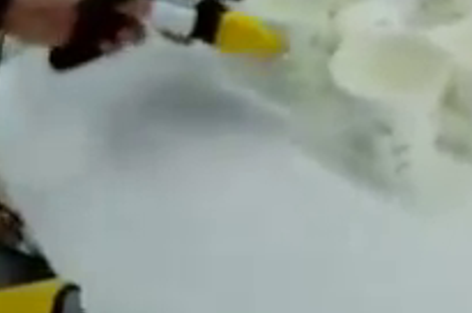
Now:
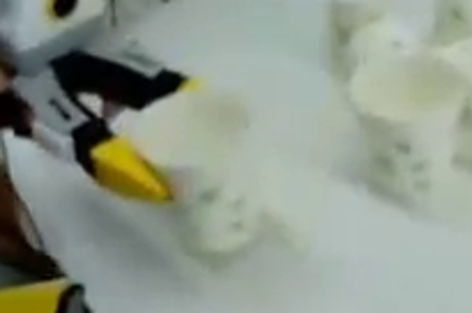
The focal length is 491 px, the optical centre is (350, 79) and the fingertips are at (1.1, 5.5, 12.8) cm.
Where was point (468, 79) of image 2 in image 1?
[452, 60]
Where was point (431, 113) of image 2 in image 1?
[414, 95]
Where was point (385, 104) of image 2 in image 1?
[368, 84]
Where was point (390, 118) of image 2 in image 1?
[372, 98]
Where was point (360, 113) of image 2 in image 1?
[342, 93]
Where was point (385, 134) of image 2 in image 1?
[367, 115]
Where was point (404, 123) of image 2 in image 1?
[386, 104]
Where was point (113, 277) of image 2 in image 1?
[91, 254]
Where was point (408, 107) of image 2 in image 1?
[391, 87]
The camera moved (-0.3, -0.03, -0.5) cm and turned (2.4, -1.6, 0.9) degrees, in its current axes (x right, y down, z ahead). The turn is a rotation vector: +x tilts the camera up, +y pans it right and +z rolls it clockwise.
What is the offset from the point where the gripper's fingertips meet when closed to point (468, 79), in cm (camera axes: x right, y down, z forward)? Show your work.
In image 1: (452, 60)
Lens distortion: small
Corrected for the turn = (452, 60) rotated by (-2.4, 1.6, -0.9) degrees = (466, 79)
Disparity in x = 466 - 468 = -2 px, too small to triangulate
Depth by eye: about 30.1 cm
Right of the camera: about 7.4 cm
Down from the camera: about 0.0 cm
From the fingertips = (right, down, depth) - fingertips = (7.4, 0.0, 30.1) - (1.1, 5.5, 12.8) = (6.3, -5.5, 17.3) cm
Is that point where the fingertips would close? no
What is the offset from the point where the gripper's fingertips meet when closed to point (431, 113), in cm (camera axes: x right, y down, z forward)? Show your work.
In image 1: (414, 95)
Lens distortion: small
Corrected for the turn = (414, 95) rotated by (-2.4, 1.6, -0.9) degrees = (429, 115)
Disparity in x = 429 - 431 = -2 px, too small to triangulate
Depth by eye: about 28.7 cm
Right of the camera = (x - centre x) * depth / focal length = (431 - 350) * 28.7 / 491 = 4.7 cm
Down from the camera = (y - centre y) * depth / focal length = (113 - 79) * 28.7 / 491 = 2.0 cm
From the fingertips = (right, down, depth) - fingertips = (4.7, 2.0, 28.7) - (1.1, 5.5, 12.8) = (3.6, -3.5, 15.9) cm
Is that point where the fingertips would close? no
